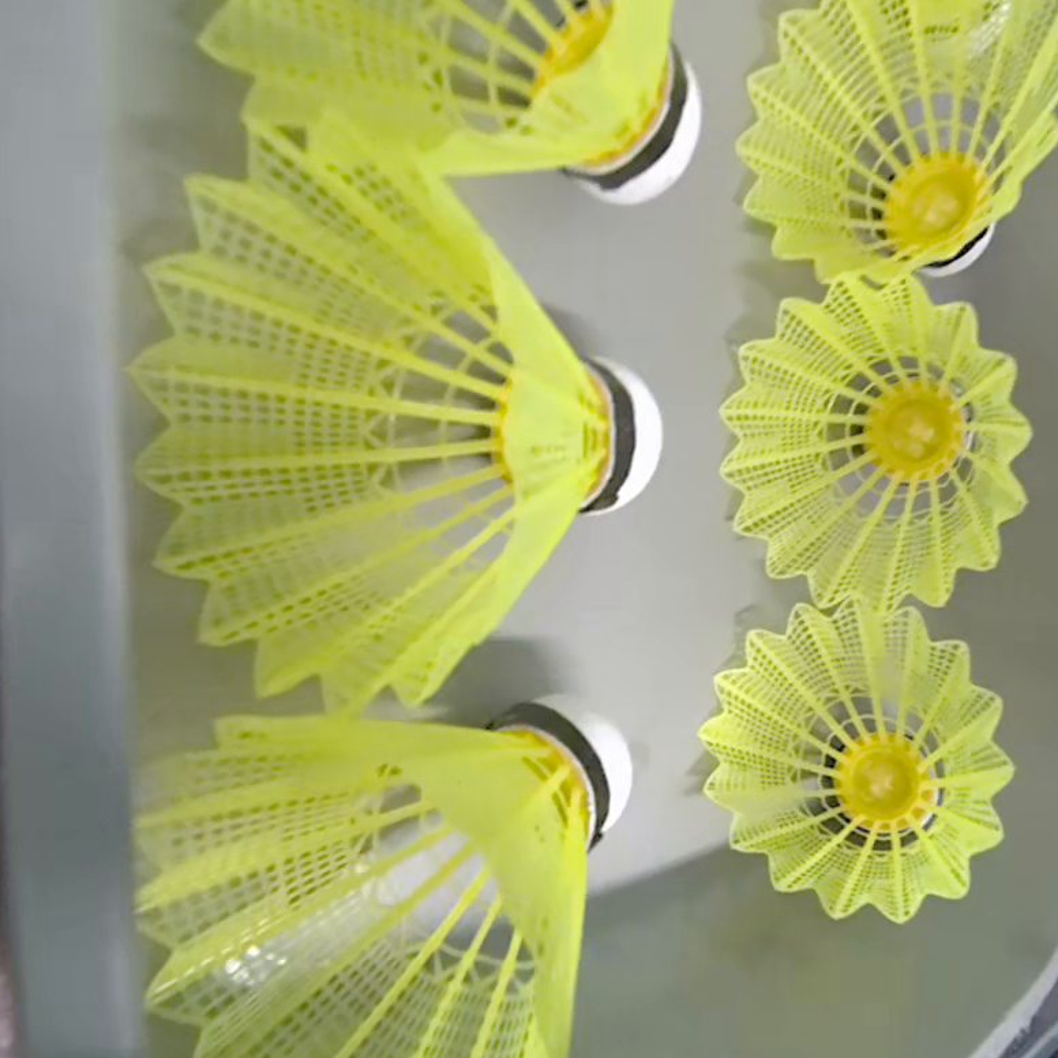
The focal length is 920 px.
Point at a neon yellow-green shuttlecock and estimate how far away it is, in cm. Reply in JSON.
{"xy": [873, 420], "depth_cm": 21.8}
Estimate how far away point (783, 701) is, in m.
0.227
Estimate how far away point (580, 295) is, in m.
0.173
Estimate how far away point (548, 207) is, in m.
0.166
